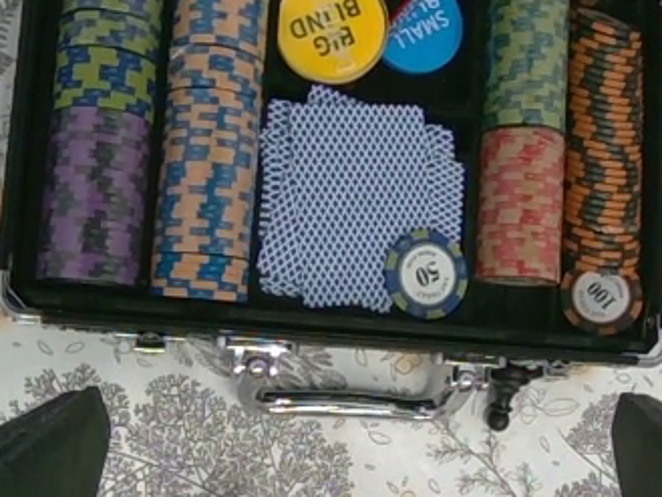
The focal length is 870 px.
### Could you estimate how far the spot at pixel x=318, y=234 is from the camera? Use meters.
It's about 0.374 m away.

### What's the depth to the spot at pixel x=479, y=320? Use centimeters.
Maybe 39.2 cm.

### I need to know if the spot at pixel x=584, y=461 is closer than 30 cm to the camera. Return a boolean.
False

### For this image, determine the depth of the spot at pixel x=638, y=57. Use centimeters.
It's about 42.0 cm away.

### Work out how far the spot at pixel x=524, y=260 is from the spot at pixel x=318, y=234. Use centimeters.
Just about 9.1 cm.

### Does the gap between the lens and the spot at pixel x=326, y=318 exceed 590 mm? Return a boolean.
False

